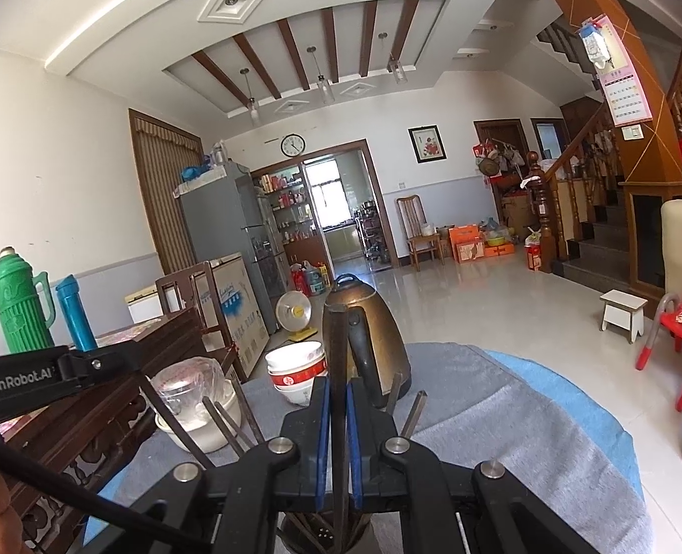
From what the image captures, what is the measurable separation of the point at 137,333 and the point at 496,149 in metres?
5.295

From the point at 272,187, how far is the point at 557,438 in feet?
15.735

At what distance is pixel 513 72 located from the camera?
376.5 cm

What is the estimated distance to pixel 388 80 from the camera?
12.299 feet

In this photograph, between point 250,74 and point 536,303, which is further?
point 250,74

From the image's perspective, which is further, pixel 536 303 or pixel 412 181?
pixel 412 181

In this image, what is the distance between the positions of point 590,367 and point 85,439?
1.974 metres

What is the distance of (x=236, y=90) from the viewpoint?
2965 millimetres

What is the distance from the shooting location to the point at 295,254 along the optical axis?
466.2 centimetres

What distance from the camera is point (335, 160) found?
4.679m

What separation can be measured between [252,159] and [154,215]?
2454 millimetres

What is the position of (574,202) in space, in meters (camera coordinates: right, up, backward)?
(2.375, 0.819, -2.413)

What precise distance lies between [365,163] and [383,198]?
613mm

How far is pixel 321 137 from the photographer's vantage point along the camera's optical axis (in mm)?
4387

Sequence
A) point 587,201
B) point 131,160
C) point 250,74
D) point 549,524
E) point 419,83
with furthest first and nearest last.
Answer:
point 419,83 > point 250,74 > point 587,201 > point 131,160 > point 549,524

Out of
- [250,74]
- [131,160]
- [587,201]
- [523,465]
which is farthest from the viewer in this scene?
[250,74]

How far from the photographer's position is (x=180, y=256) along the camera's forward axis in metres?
2.644

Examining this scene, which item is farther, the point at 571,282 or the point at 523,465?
the point at 571,282

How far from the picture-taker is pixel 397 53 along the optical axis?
9.676ft

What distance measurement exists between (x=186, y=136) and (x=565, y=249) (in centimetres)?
447.9

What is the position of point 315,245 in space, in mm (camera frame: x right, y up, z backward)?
(-386, 482, -4712)

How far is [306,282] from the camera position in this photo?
429.7 centimetres

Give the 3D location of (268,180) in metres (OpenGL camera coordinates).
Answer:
(-1.121, 1.535, -4.584)
